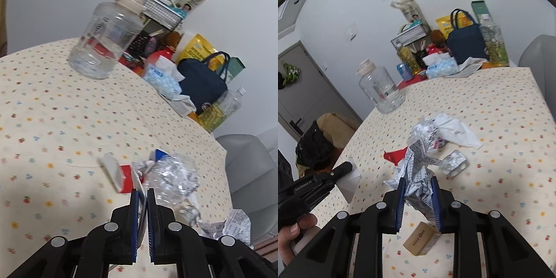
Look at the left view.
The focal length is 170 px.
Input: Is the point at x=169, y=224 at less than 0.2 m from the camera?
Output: yes
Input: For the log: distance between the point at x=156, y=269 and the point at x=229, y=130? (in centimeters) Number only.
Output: 114.3
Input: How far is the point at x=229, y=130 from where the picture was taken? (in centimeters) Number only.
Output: 110.8
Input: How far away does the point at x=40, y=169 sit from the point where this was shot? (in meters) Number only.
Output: 0.179
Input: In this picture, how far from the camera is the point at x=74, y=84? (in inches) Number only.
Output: 12.8
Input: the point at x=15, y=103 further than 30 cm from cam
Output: no
